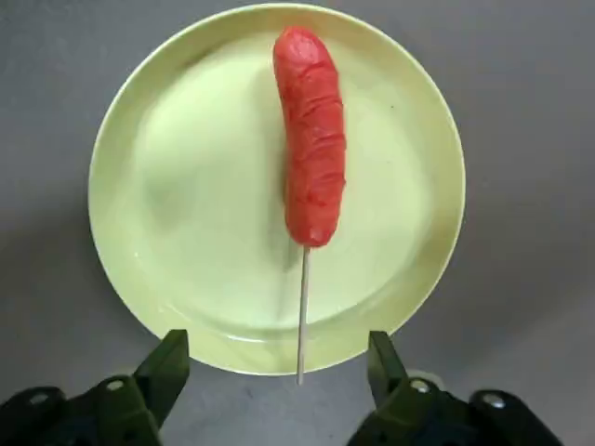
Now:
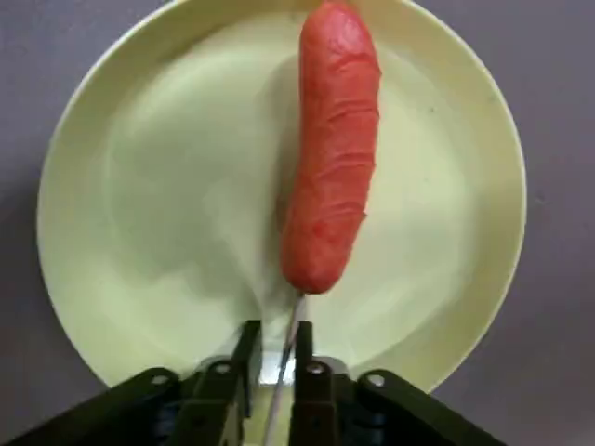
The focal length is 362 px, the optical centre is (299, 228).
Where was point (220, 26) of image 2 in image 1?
[225, 42]
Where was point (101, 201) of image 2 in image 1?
[132, 174]
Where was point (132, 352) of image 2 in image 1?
[153, 295]
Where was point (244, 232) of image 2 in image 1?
[242, 202]
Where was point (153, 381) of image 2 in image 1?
on the gripper
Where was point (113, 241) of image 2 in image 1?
[140, 206]
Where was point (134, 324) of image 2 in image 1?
[154, 273]
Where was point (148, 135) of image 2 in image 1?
[169, 124]
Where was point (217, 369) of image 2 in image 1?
on the gripper
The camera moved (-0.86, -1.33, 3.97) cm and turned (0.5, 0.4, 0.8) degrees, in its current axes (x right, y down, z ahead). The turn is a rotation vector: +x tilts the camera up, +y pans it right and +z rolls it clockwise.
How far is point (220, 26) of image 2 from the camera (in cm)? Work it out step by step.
Same point in image 1: (225, 42)
Lens distortion: small
Without the rotation = (225, 42) rotated by (-0.5, -0.4, -0.8) degrees = (220, 47)
Disparity in y = 47 - 26 = 21 px
Pixels from centre = 47 - 228 = -181 px
Depth = (focal length * move down - pixels from centre * move ahead) / disparity = (362 * (-1.33) - (-181) * 3.97) / 21 = (-481.46 - (-718.57)) / 21 = 237.11 / 21 = 11.3 cm
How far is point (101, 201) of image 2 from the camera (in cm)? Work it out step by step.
Same point in image 1: (132, 174)
Lens distortion: small
Without the rotation = (132, 174) rotated by (-0.5, -0.4, -0.8) degrees = (128, 179)
Disparity in x = 128 - 101 = 27 px
Pixels from centre = 128 - 299 = -171 px
Depth = (focal length * move right - pixels from centre * move ahead) / disparity = (362 * (-0.86) - (-171) * 3.97) / 27 = (-311.32 - (-678.87)) / 27 = 367.55 / 27 = 13.6 cm
